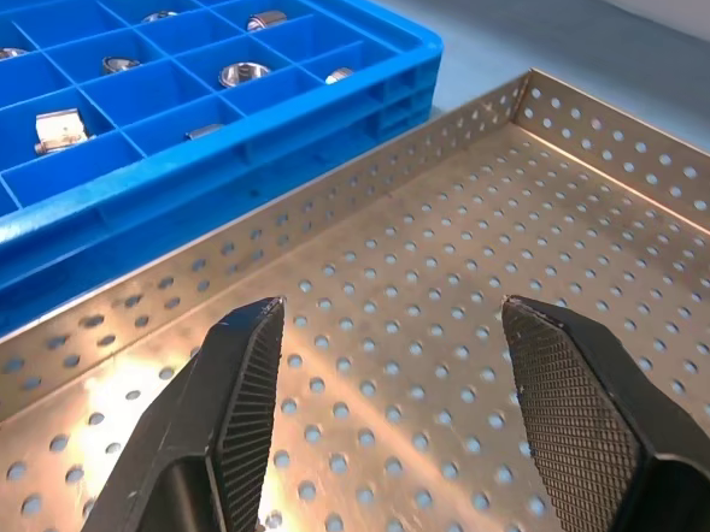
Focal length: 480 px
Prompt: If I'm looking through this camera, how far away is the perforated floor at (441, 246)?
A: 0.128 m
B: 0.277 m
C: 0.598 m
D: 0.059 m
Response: B

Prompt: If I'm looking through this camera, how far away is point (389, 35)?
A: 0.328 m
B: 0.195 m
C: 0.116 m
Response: A

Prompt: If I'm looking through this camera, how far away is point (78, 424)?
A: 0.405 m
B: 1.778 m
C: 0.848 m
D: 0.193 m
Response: D

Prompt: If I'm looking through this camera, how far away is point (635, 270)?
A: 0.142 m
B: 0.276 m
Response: B

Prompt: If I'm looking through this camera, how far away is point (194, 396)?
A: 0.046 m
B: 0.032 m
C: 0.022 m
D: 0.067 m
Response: D

